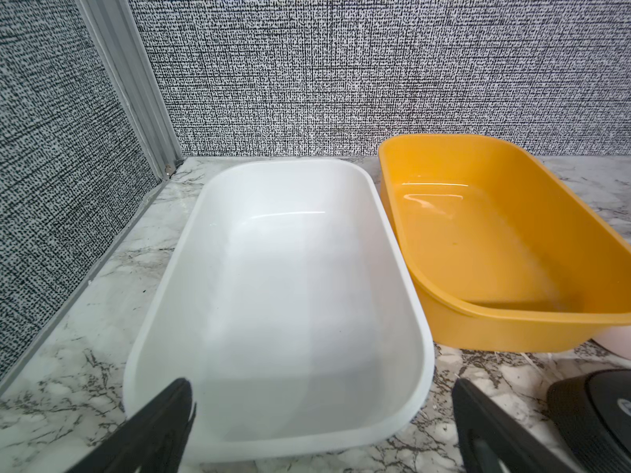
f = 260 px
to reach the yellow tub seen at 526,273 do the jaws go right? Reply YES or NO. YES
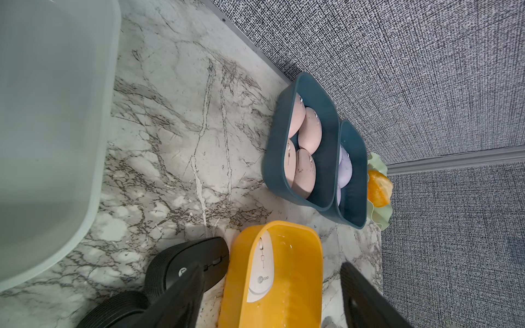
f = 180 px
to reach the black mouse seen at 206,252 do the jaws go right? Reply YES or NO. NO
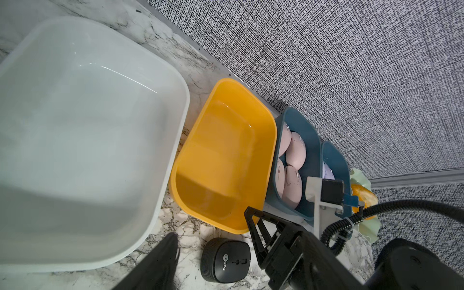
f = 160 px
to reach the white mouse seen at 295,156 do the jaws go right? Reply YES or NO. YES
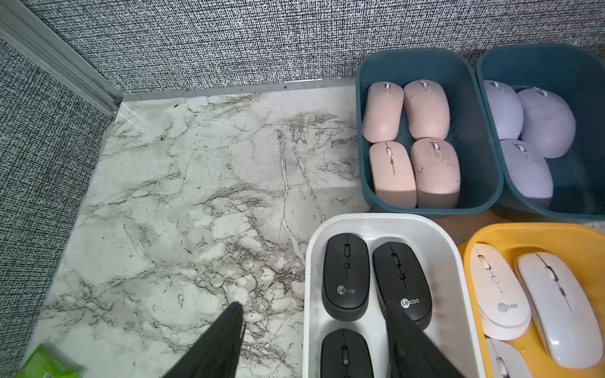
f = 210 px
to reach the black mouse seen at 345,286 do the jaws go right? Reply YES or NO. YES
